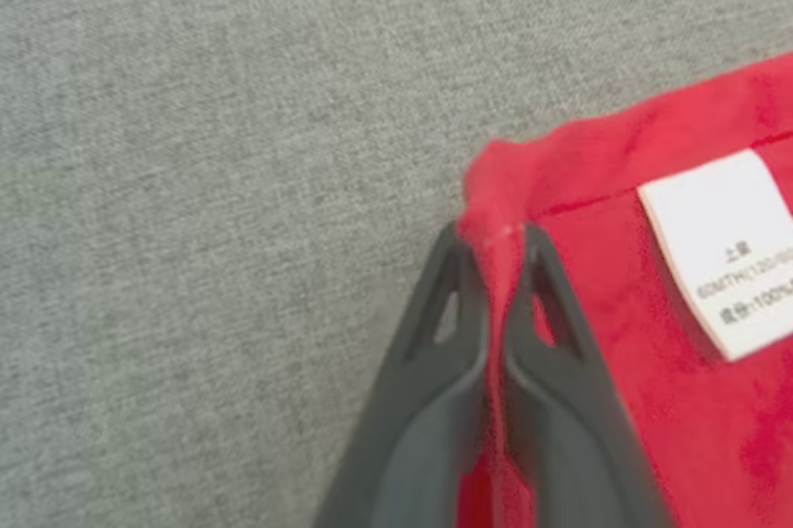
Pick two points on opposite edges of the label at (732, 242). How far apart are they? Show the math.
Actual span ≈ 3.2 cm
Endpoints: (695, 168), (779, 337)
Span in the image = √((779 − 695)² + (337 − 168)²) = 189 px
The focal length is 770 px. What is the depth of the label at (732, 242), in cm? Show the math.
Distance from the camera = focal length × actual span / span in the image = 770 × 3.2 / 189 = 13.0 cm
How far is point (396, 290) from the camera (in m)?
0.131
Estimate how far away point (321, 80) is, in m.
0.145
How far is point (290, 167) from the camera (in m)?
0.138
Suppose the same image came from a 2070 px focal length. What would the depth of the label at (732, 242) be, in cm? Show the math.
Distance from the camera = focal length × actual span / span in the image = 2070 × 3.2 / 189 = 35.0 cm
